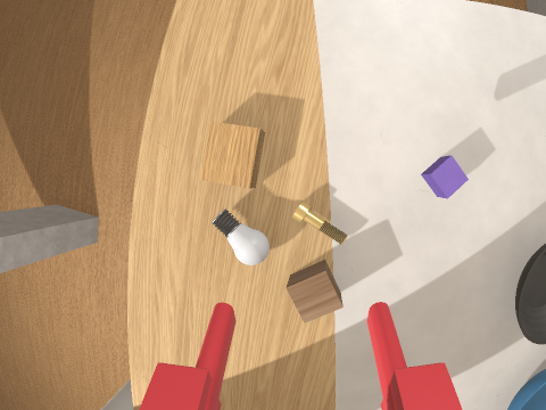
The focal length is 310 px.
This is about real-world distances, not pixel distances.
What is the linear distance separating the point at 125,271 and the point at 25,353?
1250mm

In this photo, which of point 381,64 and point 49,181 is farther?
point 49,181

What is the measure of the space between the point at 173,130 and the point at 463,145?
24.7 centimetres

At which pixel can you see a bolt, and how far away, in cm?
[317, 222], 23.1 cm

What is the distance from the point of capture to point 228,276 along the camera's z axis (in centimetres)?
26.0

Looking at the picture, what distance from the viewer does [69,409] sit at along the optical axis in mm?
1422

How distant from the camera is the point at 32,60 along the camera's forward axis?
1230mm

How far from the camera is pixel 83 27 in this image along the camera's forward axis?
3.812ft

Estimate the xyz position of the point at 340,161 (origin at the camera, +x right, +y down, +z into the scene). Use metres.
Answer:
(0.053, -0.034, 0.237)

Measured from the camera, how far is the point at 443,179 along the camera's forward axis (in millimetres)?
203

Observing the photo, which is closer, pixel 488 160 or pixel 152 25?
pixel 488 160

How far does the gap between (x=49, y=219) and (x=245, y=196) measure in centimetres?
114.5

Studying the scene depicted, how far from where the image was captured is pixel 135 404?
11.66 inches

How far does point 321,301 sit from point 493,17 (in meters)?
0.30

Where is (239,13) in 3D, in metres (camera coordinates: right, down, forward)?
(-0.032, -0.169, 0.238)

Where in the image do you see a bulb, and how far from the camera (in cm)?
(242, 239), 22.9 cm

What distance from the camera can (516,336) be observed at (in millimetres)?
223

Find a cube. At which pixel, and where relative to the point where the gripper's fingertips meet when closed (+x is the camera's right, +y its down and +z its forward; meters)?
(314, 292), offset (0.017, 0.012, 0.082)

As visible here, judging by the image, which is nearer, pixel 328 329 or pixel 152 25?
pixel 328 329

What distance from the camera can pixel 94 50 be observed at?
1.16 metres

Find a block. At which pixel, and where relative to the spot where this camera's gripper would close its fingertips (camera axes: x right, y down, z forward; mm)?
(232, 155), offset (-43, -87, 93)
